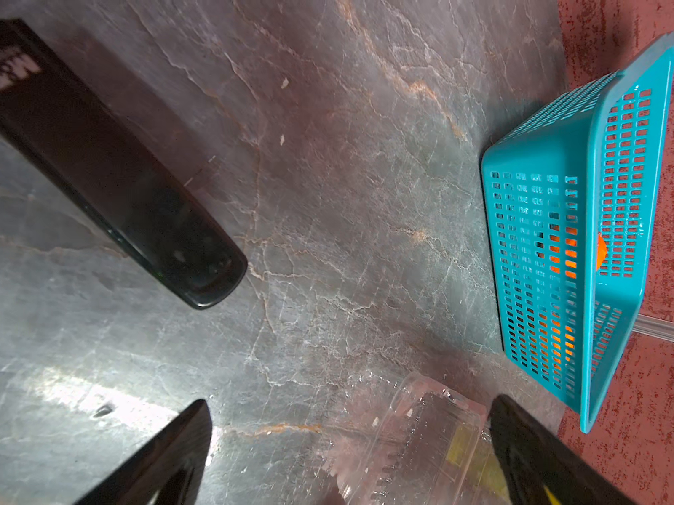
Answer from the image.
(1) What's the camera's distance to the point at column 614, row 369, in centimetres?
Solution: Approximately 36.1 cm.
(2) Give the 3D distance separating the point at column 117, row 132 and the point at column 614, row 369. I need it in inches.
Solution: Best guess: 21.6 in.
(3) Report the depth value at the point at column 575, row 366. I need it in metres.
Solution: About 0.282 m from the camera.
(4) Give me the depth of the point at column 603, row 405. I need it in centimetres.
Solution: About 66.1 cm.
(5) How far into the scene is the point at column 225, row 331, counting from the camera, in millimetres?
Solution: It's about 167 mm away.
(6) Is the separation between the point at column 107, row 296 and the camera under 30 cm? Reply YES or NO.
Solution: YES.
